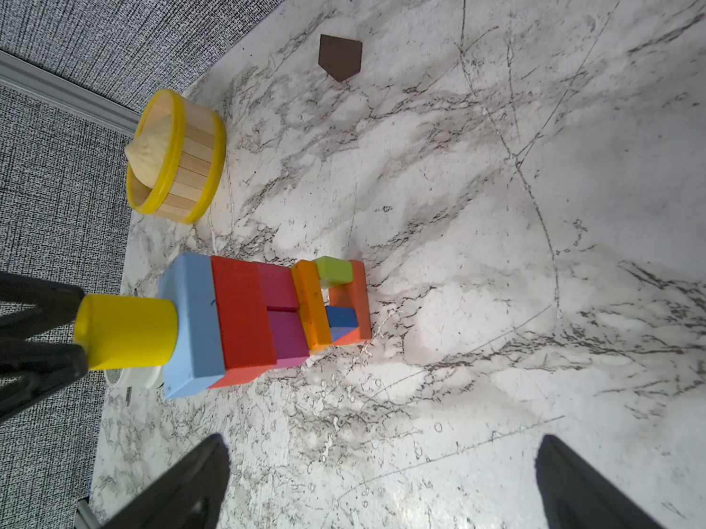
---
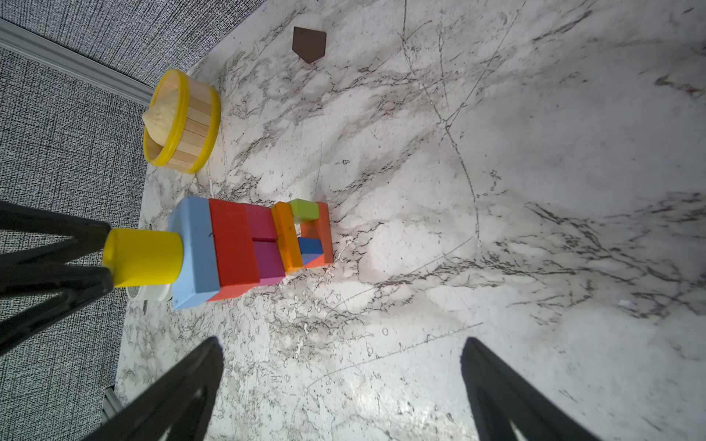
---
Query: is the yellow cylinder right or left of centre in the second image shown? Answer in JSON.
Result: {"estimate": "left"}
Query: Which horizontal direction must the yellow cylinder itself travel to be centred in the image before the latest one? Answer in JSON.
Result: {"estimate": "right"}
